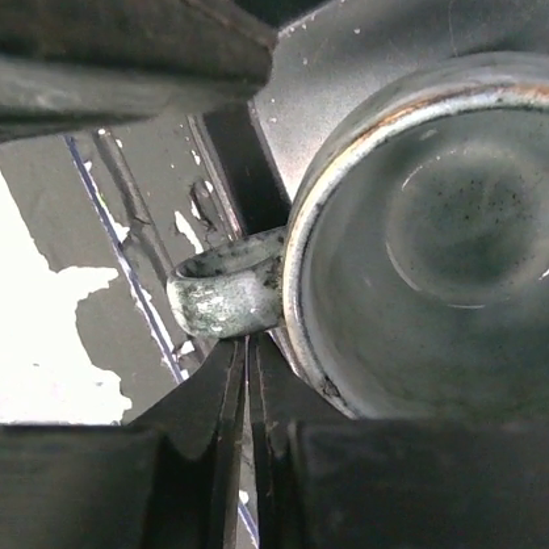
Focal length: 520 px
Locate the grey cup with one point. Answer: (470, 234)
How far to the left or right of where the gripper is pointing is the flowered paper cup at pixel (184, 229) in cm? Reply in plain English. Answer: I'd need a view that shows the flowered paper cup, and this one doesn't.
